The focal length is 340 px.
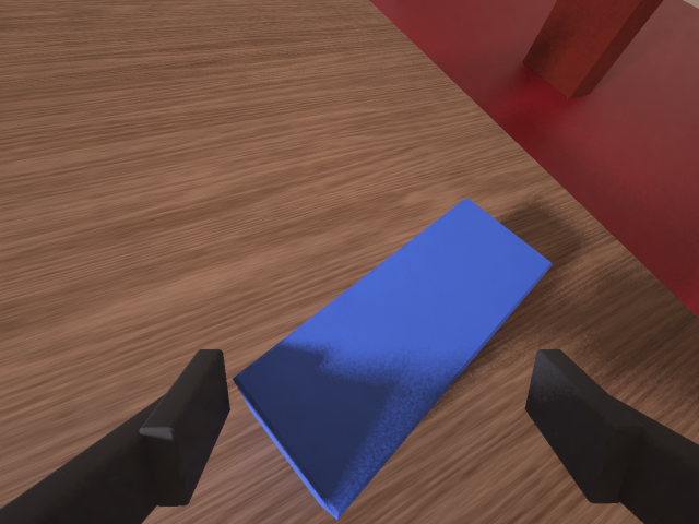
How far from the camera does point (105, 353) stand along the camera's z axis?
5.90 inches

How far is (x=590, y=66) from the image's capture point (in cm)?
163.6

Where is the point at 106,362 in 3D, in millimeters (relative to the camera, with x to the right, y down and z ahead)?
(-106, 44, 148)

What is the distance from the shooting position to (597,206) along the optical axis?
1338 mm

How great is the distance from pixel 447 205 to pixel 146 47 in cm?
27.6

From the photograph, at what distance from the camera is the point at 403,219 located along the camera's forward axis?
0.218 meters

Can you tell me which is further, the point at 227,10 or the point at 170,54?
the point at 227,10

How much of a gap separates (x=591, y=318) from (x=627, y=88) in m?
2.496

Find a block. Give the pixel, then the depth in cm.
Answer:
(388, 350), 10.6 cm

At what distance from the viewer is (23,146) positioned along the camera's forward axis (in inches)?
8.05

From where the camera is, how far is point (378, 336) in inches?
4.27

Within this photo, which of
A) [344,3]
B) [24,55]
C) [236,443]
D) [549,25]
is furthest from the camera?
[549,25]

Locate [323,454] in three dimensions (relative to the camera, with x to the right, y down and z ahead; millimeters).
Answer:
(-7, 51, 89)

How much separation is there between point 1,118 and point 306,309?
23.2 centimetres

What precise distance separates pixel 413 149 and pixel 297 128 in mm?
89

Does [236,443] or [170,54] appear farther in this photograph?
[170,54]

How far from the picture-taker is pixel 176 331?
0.159 meters

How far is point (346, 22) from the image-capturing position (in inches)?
14.00
